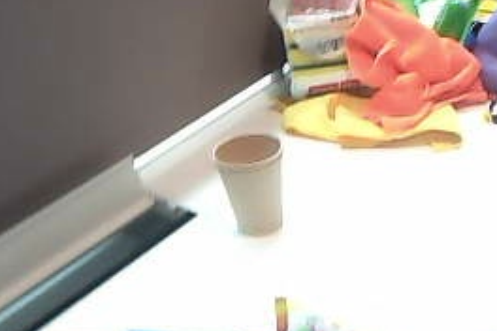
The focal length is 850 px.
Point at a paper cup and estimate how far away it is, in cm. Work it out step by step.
Location: (245, 162)
Edges: (247, 136), (247, 234)
Size in pixels = 234 − 136 = 98 px
Actual size ≈ 10.9 cm
Depth = focal length × actual size ÷ size in pixels = 850 × 10.9 ÷ 98 = 94.5 cm
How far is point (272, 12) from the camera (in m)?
1.149
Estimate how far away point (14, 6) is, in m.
0.865
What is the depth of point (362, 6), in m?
1.125
